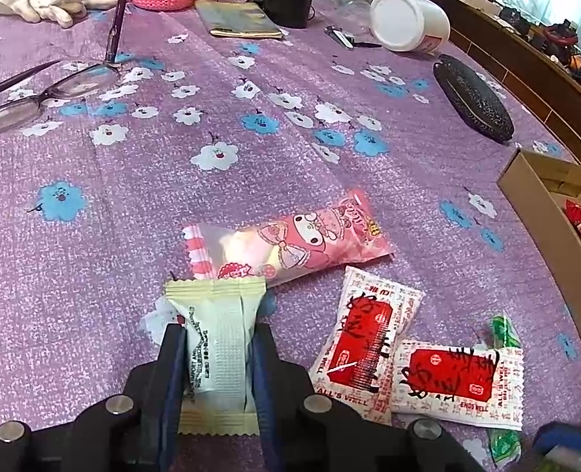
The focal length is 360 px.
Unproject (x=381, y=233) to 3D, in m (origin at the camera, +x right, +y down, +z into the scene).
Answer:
(0.044, -0.001, 0.169)

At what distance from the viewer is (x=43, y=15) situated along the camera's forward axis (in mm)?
279

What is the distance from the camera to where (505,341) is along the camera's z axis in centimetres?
14.9

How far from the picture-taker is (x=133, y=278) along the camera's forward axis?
0.135 m

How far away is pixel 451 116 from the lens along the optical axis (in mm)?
335

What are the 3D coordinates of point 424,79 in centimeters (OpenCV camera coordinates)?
(16.8, -18.3, 38.5)

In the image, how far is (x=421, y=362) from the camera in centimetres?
13.7

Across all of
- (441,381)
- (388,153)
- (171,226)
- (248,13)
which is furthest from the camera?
(248,13)

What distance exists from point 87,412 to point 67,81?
245 millimetres

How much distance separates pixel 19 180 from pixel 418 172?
245 millimetres

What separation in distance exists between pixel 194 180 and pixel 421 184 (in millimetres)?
146

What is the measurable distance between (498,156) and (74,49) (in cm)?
41.3

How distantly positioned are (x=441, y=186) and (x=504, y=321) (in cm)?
11.2

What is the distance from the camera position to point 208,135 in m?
0.202

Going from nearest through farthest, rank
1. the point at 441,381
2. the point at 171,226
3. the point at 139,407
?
the point at 139,407 → the point at 441,381 → the point at 171,226

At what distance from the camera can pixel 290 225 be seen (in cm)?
15.2

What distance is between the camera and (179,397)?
0.091 metres

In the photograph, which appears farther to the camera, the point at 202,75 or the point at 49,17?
the point at 49,17

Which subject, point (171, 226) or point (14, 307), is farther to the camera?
point (171, 226)

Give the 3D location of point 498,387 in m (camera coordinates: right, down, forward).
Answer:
(0.095, 0.064, 0.129)

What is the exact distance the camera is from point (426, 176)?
9.33 inches

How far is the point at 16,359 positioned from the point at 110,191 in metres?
0.093
